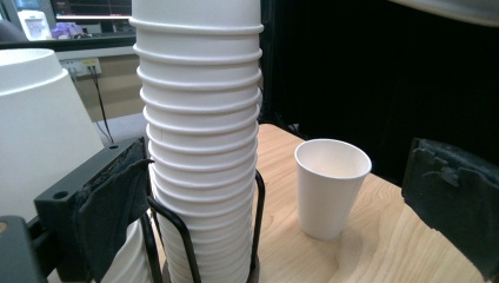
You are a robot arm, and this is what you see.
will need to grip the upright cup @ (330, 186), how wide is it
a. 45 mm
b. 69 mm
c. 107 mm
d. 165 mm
b
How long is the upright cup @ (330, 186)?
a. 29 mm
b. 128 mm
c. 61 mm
b
